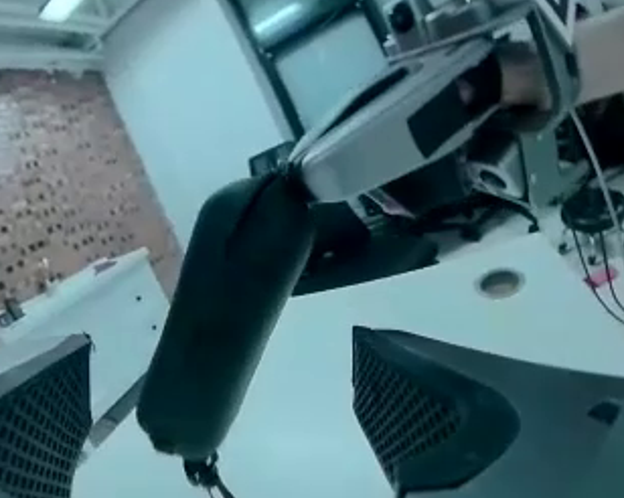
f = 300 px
For the point at (73, 185) versus the point at (120, 229), the deeper object is the point at (120, 229).
For the point at (317, 39) versus the point at (165, 237), the deeper object is the point at (165, 237).
From the lens, the point at (134, 27) is about 188 centimeters away.
The distance from the camera to the point at (157, 27) is 186 centimeters.
The distance between the lens and the point at (345, 61) is 211 centimeters.
The estimated distance from the point at (317, 39) to the point at (120, 229) is 218 centimeters.
